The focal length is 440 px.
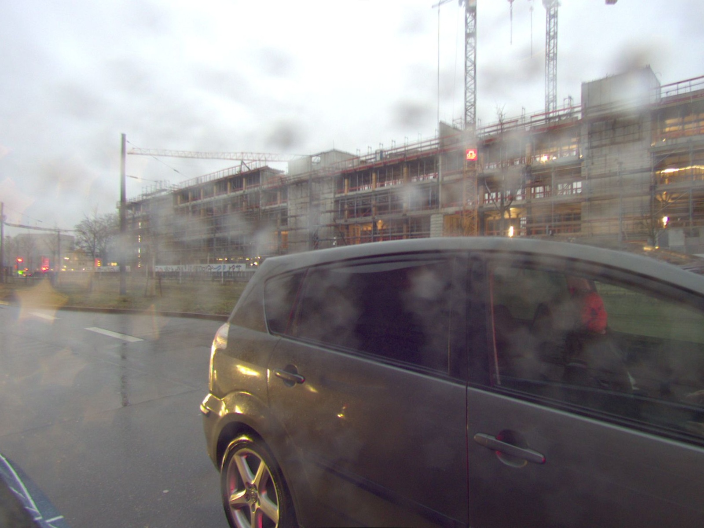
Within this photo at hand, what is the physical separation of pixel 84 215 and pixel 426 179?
1467 inches

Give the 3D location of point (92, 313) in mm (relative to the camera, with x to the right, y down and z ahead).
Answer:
(-8578, 1591, 14861)

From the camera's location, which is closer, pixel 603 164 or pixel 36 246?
pixel 603 164

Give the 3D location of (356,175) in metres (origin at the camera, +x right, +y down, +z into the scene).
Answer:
(0.75, -12.34, 62.80)

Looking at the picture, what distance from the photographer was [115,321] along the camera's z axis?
1257cm

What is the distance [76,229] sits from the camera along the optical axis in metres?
30.2

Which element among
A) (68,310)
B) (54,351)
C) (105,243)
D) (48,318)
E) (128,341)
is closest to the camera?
(54,351)

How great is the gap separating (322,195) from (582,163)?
37.2 meters

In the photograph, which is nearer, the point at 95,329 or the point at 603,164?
the point at 95,329

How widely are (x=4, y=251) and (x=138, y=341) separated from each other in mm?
60175

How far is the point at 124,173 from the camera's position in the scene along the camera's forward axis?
27.8 meters

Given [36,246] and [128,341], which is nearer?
[128,341]

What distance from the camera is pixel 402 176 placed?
210 ft

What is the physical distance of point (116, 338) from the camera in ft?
31.2

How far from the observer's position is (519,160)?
9.95 m

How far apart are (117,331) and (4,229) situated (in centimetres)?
5826

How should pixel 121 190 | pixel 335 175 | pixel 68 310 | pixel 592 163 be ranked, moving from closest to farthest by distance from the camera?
pixel 68 310, pixel 121 190, pixel 592 163, pixel 335 175

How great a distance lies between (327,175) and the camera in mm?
65319

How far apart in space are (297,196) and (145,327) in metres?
62.1

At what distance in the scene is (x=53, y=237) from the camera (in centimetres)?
3793

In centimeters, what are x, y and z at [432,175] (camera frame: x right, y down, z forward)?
(1212, -1285, 6509)

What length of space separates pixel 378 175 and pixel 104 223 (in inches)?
1568

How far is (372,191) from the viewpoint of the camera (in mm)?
60545
